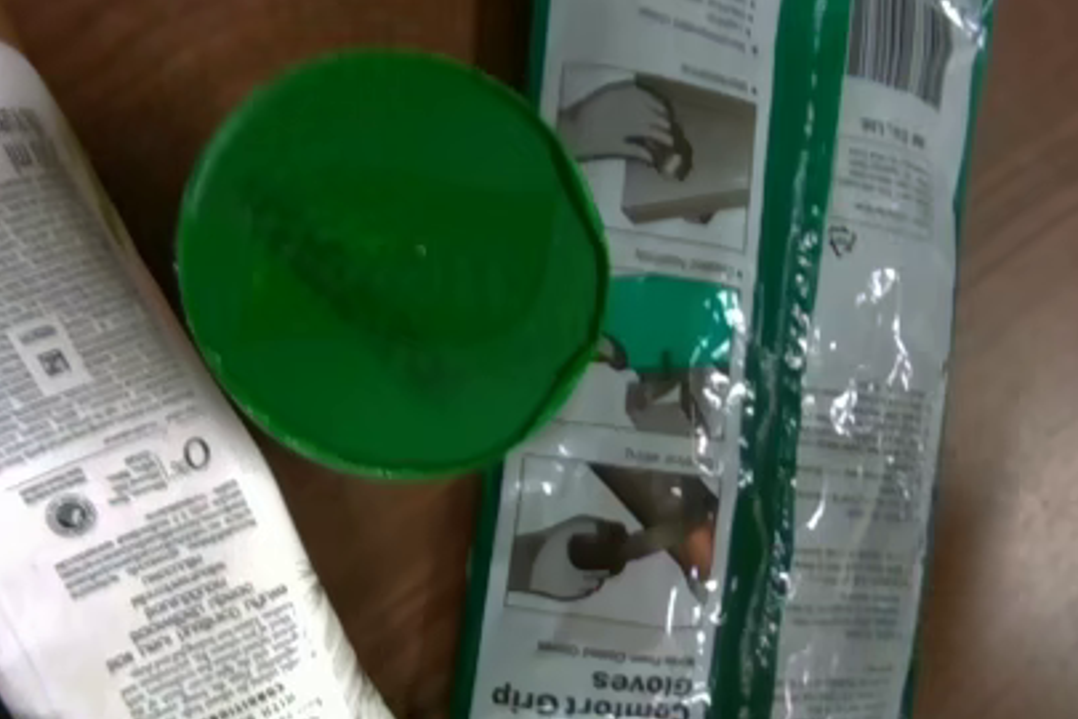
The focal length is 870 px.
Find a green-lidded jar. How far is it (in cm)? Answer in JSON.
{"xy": [395, 264], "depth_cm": 13.4}
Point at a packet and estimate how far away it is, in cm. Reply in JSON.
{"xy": [696, 589], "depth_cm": 22.2}
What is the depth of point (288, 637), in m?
0.183
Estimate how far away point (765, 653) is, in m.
0.232
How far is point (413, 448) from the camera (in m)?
0.136
